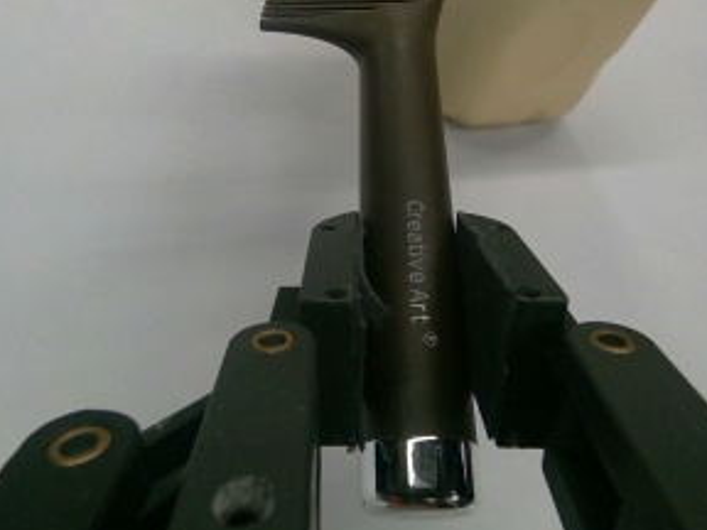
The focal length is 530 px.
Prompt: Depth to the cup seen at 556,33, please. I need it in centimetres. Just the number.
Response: 20.1

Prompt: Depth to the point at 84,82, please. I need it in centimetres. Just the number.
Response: 21.2

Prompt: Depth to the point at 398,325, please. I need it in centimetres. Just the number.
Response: 8.6

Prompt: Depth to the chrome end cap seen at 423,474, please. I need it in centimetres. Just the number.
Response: 8.0

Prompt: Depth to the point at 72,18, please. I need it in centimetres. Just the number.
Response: 23.0

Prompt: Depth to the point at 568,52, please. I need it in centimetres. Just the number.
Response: 21.4

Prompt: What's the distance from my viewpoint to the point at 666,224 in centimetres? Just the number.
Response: 24.7

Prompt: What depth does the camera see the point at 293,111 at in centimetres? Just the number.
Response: 23.0

